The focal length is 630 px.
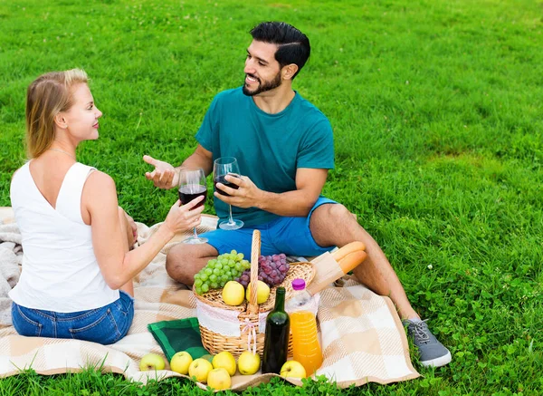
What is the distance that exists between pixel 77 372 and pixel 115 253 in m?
0.70

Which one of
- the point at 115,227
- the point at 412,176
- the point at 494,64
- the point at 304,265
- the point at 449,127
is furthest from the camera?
the point at 494,64

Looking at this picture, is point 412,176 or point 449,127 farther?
point 449,127

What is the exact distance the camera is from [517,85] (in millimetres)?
8195

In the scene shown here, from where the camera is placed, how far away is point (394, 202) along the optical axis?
5637 mm

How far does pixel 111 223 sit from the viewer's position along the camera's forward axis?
339 centimetres

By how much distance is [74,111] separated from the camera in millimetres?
3459

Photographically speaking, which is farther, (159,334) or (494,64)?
(494,64)

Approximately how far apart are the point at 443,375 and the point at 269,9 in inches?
357

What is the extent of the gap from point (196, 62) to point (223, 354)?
6.14 m

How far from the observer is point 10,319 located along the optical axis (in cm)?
410

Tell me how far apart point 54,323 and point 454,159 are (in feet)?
14.2

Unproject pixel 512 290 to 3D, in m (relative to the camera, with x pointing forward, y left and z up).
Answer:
(4.38, -1.67, -0.64)

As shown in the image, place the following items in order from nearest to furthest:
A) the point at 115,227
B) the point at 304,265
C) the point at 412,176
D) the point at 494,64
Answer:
the point at 115,227
the point at 304,265
the point at 412,176
the point at 494,64

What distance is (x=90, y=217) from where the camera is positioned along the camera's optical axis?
3418 mm

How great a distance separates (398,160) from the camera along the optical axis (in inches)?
255

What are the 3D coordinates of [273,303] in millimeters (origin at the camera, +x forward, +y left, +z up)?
(3707, -13, -617)

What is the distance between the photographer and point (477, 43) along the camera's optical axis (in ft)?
32.7

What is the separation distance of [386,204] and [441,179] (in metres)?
0.69

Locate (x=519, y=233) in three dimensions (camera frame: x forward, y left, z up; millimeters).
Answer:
(5098, -2008, -285)

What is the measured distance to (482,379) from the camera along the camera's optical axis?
370cm

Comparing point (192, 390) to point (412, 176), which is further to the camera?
point (412, 176)

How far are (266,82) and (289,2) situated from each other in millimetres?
8423
